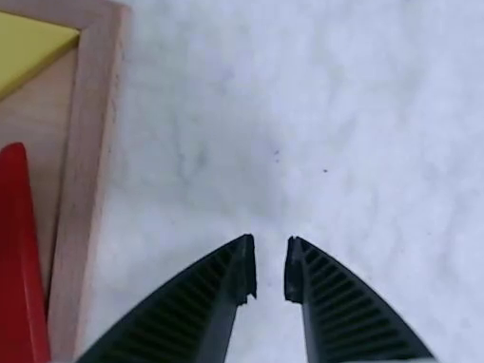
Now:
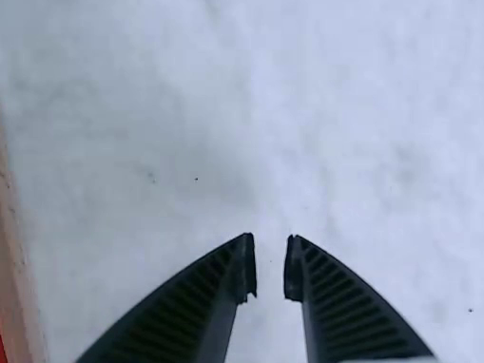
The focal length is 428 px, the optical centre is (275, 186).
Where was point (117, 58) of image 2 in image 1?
[289, 16]
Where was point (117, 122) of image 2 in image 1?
[263, 86]
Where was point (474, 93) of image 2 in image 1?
out of view
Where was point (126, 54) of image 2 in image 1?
[301, 15]
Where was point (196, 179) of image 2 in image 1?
[326, 171]
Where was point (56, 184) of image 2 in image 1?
[170, 135]
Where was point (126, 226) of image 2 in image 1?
[232, 201]
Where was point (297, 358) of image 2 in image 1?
out of view
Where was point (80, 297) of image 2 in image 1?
[152, 264]
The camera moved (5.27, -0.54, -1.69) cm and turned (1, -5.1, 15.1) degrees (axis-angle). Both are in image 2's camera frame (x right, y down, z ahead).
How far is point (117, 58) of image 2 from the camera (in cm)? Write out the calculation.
In image 1: (289, 16)
Lens distortion: small
Without the rotation = (289, 16) rotated by (-1, 5.1, -15.1) degrees = (283, 21)
Disparity in x = 283 - 117 = 166 px
Pixels from centre = 283 - 275 = 8 px
Depth = (focal length * move right - pixels from centre * move ahead) / disparity = (428 * 5.27 - 8 * (-1.69)) / 166 = (2255.56 - (-13.52)) / 166 = 2269.08 / 166 = 13.7 cm
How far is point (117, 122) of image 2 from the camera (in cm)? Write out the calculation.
In image 1: (263, 86)
Lens distortion: small
Without the rotation = (263, 86) rotated by (-1, 5.1, -15.1) degrees = (276, 95)
Disparity in x = 276 - 117 = 159 px
Pixels from centre = 276 - 275 = 1 px
Depth = (focal length * move right - pixels from centre * move ahead) / disparity = (428 * 5.27 - 1 * (-1.69)) / 159 = (2255.56 - (-1.69)) / 159 = 2257.25 / 159 = 14.2 cm
